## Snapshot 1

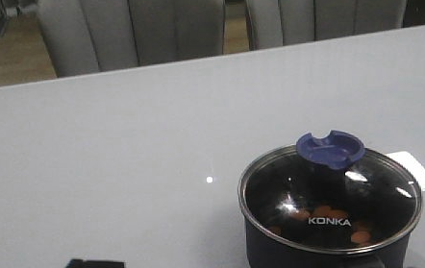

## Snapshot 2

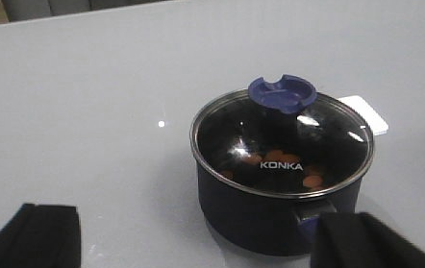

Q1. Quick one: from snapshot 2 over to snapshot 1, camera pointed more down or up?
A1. up

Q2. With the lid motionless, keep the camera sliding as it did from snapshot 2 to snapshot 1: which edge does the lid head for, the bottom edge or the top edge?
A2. the bottom edge

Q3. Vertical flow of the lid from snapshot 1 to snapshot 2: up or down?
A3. up

